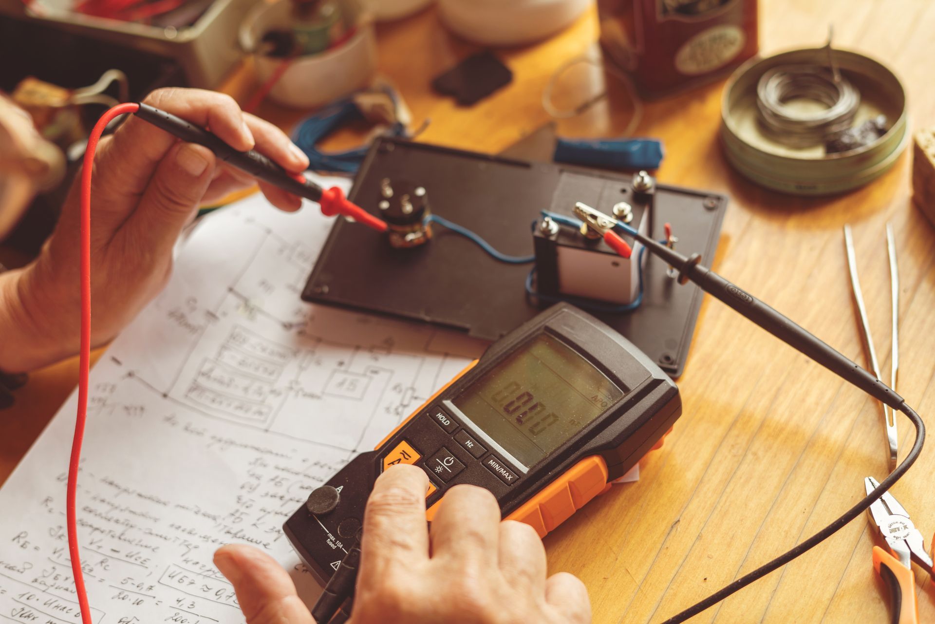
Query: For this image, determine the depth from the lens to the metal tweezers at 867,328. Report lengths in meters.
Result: roughly 0.460 meters
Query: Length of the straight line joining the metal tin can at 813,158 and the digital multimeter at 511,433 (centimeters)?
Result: roughly 19.1 centimeters
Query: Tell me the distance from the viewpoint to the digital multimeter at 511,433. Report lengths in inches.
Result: roughly 16.6 inches
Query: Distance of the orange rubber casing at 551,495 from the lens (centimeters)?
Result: roughly 40.7 centimeters
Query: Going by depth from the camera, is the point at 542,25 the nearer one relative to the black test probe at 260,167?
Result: nope
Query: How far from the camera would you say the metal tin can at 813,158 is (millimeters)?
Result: roughly 493 millimeters
